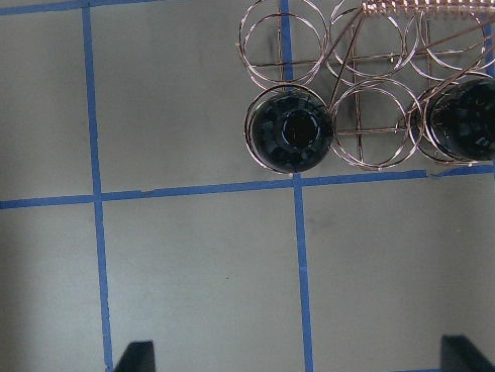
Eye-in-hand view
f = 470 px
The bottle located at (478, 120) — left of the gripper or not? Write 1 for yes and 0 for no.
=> 0
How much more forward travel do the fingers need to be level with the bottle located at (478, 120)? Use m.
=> approximately 0.236 metres
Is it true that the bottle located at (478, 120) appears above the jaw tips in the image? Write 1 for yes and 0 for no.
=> 1
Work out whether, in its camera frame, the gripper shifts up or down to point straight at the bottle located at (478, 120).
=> up
